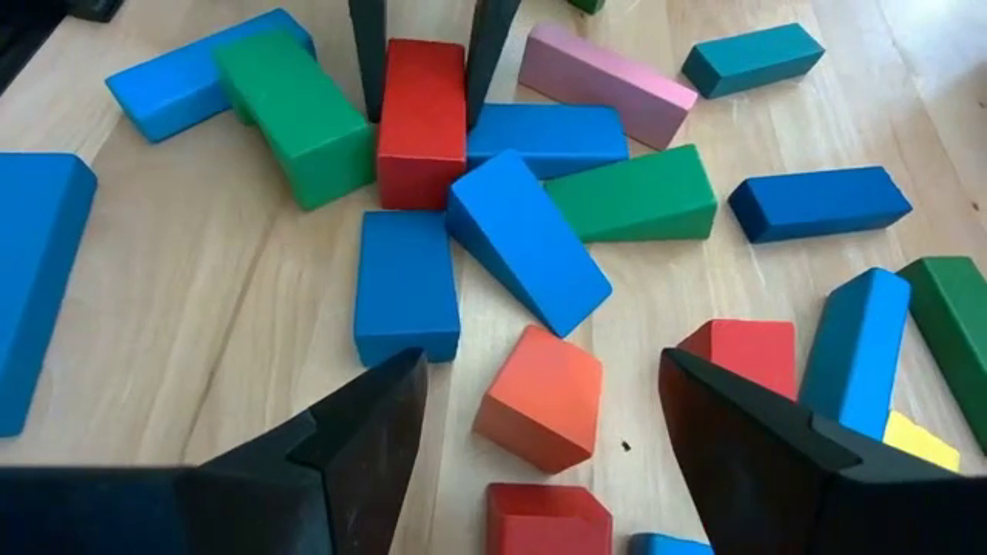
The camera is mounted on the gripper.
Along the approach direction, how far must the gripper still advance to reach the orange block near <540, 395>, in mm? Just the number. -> 15
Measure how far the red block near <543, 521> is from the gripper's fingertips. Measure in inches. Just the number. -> 1.7
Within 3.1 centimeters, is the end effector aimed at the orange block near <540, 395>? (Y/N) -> Y.
